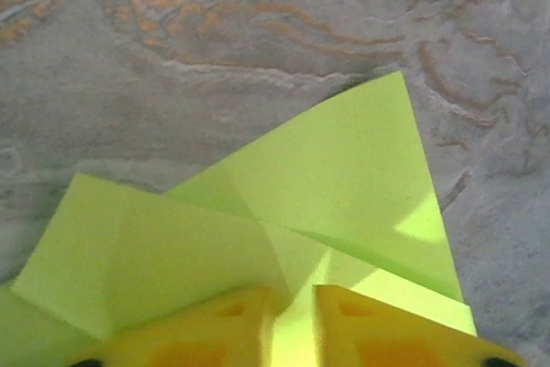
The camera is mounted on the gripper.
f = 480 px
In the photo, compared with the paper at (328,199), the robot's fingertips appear lower.
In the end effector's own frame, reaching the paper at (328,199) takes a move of 0.008 metres right, 0.018 metres up and 0.012 metres forward.
